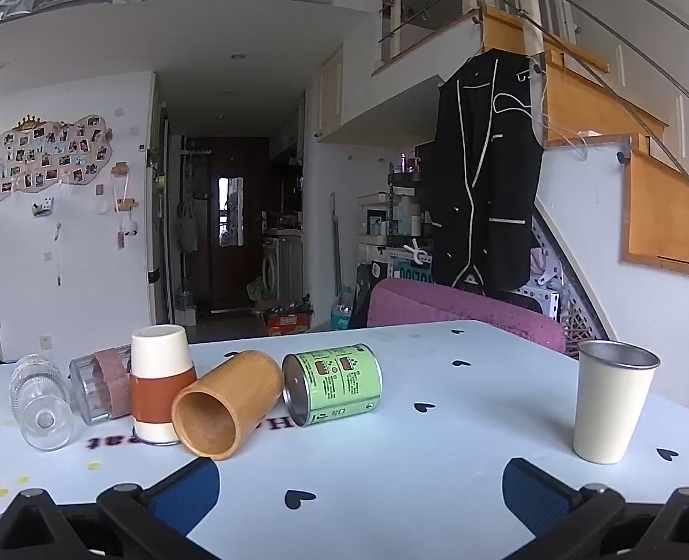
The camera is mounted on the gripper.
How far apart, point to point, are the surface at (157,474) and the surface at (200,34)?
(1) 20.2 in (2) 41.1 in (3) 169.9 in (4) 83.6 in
4

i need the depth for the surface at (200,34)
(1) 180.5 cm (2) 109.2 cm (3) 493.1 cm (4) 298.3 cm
1

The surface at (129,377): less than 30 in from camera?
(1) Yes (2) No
1

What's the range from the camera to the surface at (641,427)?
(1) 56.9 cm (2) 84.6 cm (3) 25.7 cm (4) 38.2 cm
4

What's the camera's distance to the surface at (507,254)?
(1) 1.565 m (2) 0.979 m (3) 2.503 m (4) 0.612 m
2

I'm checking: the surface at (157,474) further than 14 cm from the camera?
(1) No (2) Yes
2

